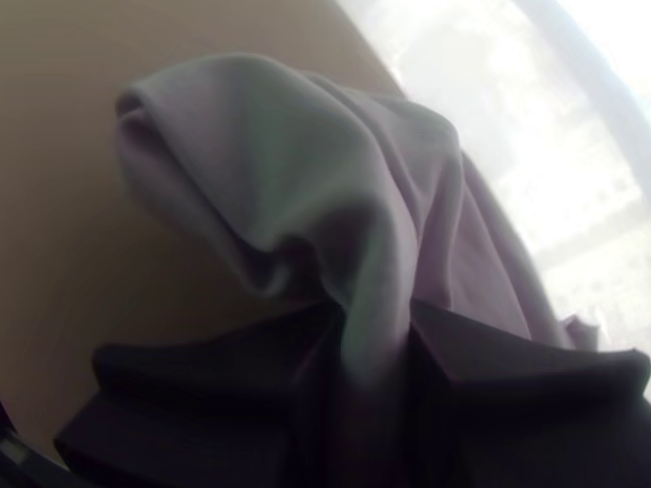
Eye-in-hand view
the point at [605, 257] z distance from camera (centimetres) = 39.5
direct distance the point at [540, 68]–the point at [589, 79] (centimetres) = 7.6
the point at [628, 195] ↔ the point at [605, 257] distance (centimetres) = 9.5
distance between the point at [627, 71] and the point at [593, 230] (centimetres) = 24.2
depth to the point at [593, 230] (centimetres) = 39.9
